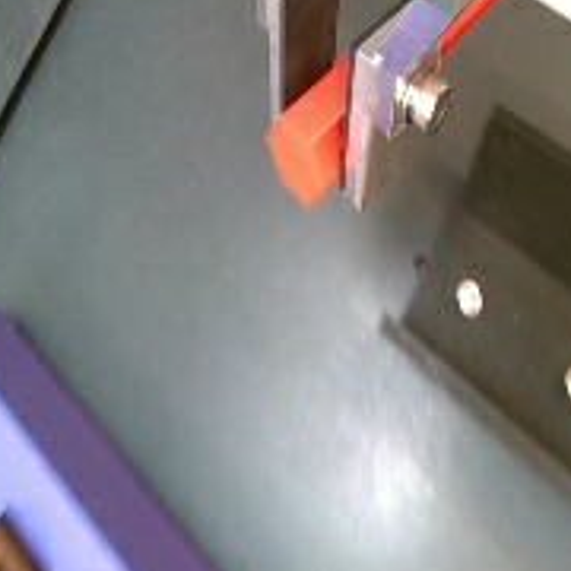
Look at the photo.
The spot at pixel x=106, y=525 sits 223 mm from the camera.
The 3D distance between the spot at pixel x=436, y=147 and the spot at pixel x=502, y=191 comes to 42 mm.
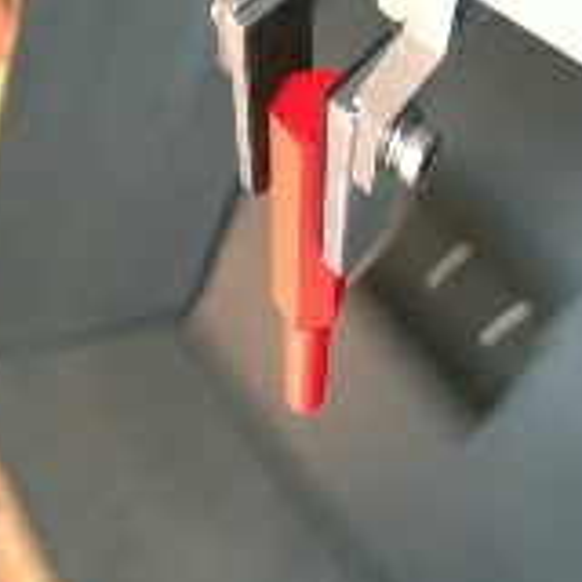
The spot at pixel x=514, y=500 sits 400 mm from the camera.
The 3D distance between the spot at pixel x=67, y=434 and the spot at pixel x=12, y=238 comes to 149 mm.
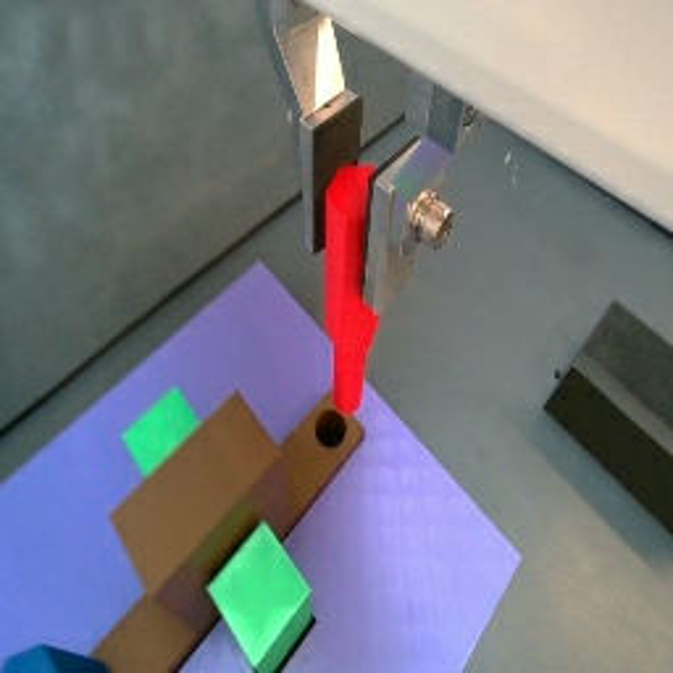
The spot at pixel x=243, y=466 sits 162 mm from the camera.
The 3D distance between the spot at pixel x=532, y=458 and the spot at pixel x=243, y=466 comes to 241 mm.
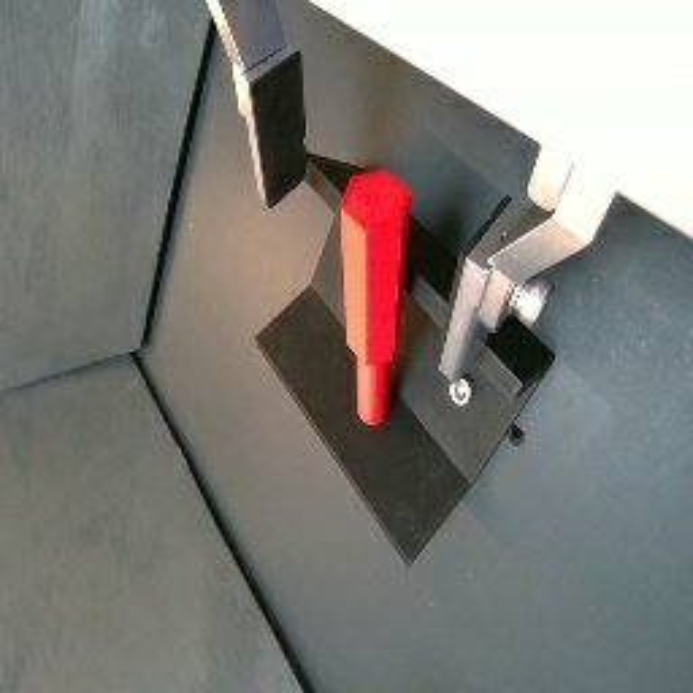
The spot at pixel x=74, y=602 sits 322 mm from the camera.
The 3D distance between the spot at pixel x=212, y=163 and the spot at pixel x=77, y=136 comes to 103 mm.
